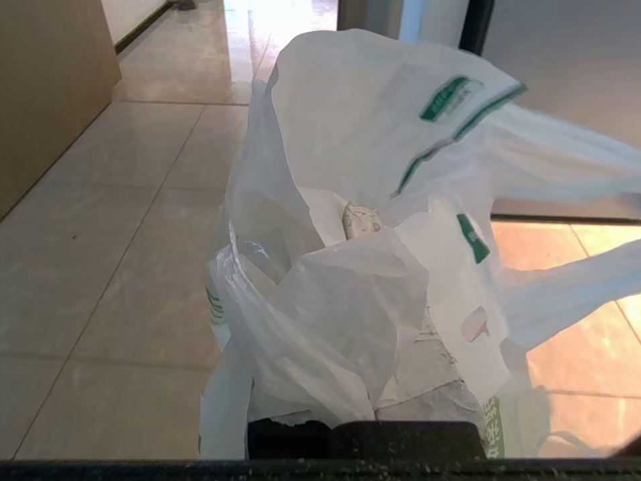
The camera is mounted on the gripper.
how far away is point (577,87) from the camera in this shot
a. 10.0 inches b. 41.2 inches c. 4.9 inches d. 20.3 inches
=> b.
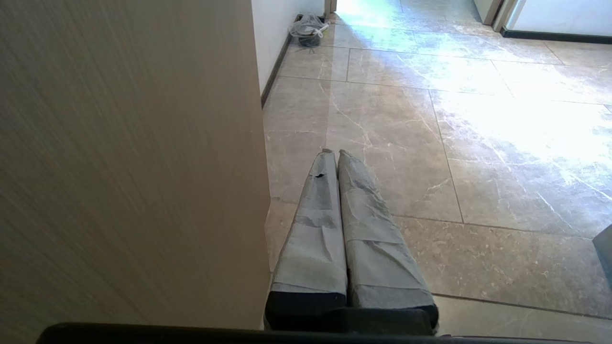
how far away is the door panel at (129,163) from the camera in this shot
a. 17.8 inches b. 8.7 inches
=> b.
